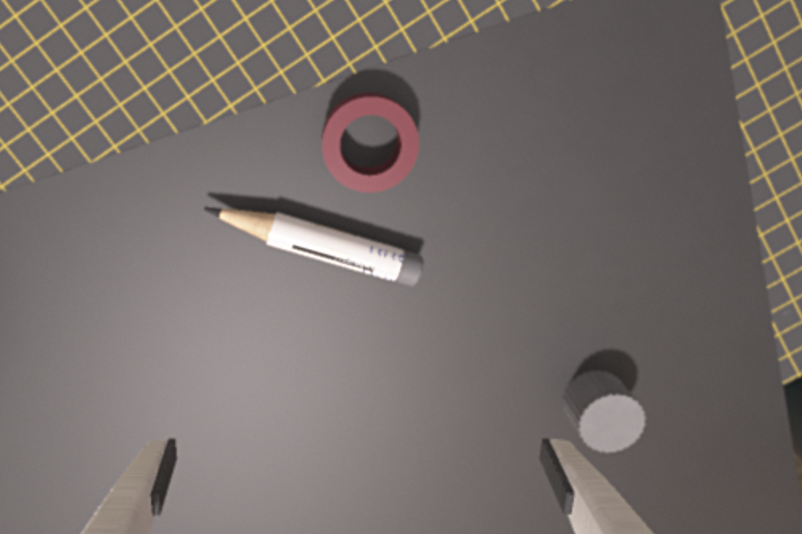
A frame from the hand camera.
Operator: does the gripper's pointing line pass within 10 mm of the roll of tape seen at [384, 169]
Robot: Nope
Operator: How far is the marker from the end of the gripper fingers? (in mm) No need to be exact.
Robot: 189 mm
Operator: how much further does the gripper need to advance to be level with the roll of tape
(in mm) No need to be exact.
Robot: 192 mm
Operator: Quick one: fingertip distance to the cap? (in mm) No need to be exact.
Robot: 261 mm
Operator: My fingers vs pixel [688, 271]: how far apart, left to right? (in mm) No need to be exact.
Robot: Right by 203 mm
